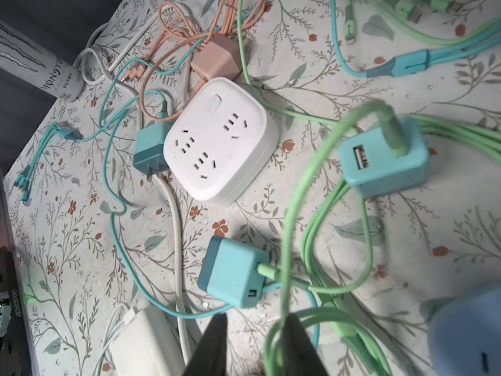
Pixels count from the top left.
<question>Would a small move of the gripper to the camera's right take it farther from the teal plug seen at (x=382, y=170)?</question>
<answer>No</answer>
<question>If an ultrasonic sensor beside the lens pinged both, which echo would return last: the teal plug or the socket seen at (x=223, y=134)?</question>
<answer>The socket</answer>
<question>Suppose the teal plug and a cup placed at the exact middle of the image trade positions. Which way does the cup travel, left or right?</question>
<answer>Right</answer>
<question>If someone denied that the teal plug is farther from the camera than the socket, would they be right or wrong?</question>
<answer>Right</answer>
